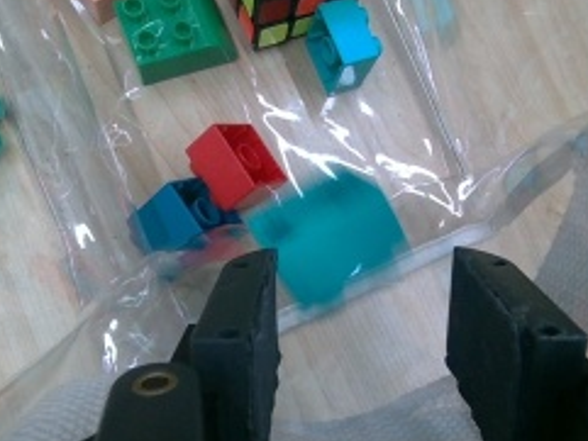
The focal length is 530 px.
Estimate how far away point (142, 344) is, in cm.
22.7
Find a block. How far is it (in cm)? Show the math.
Location: (172, 25)
Edges: (130, 43), (220, 17)
Apparent size = √((220 - 130)² + (43 - 17)²) = 94 px
Actual size ≈ 4.3 cm
Depth = focal length · actual size / apparent size = 530 · 4.3 / 94 = 24.2 cm
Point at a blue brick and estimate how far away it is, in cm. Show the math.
Location: (345, 49)
Edges: (325, 3), (359, 84)
Apparent size = √((359 - 325)² + (84 - 3)²) = 88 px
Actual size ≈ 4.0 cm
Depth = focal length · actual size / apparent size = 530 · 4.0 / 88 = 24.1 cm
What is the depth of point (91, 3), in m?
0.232
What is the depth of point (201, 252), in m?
0.220
